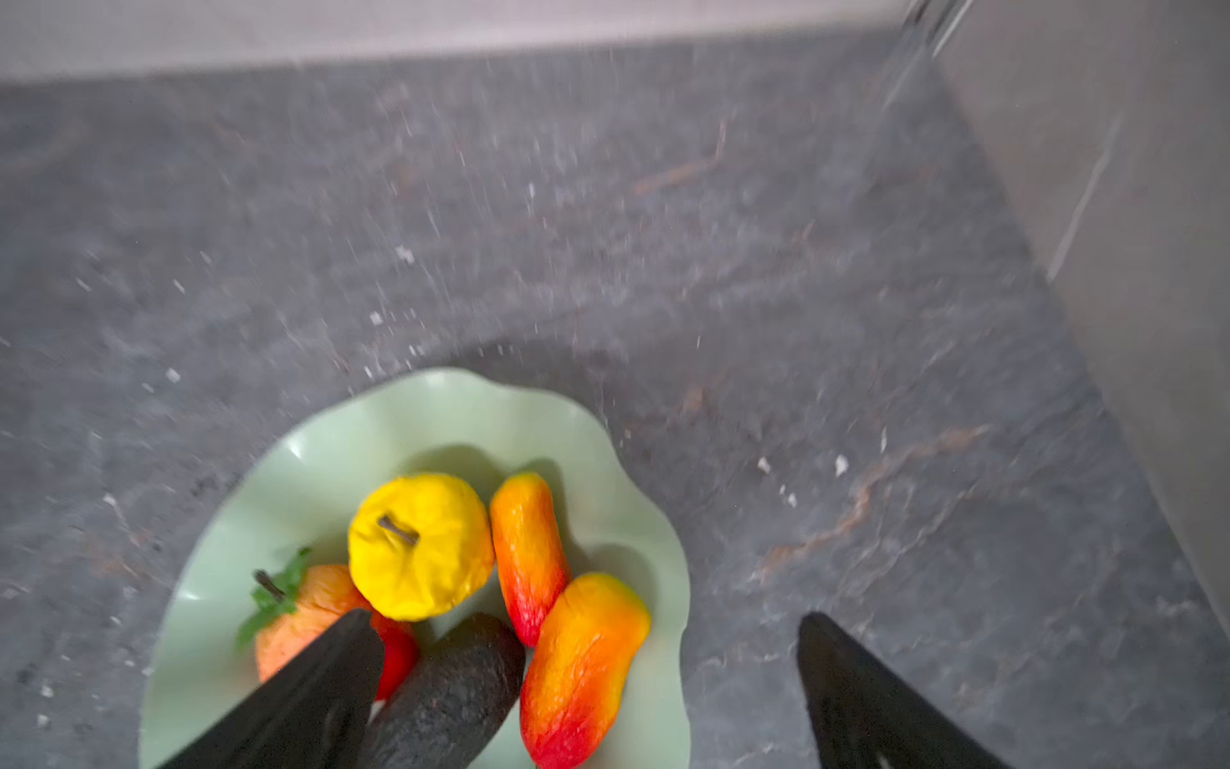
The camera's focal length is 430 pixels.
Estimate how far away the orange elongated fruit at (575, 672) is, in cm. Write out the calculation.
True size ≈ 3.9 cm
Edge pixels: (534, 656), (622, 690)
Apparent size = √((622 - 534)² + (690 - 656)²) = 94 px
Distance = focal length · true size / apparent size = 430 · 3.9 / 94 = 17.8 cm
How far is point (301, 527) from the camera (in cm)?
21.5
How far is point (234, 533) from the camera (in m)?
0.20
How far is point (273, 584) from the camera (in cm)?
20.4
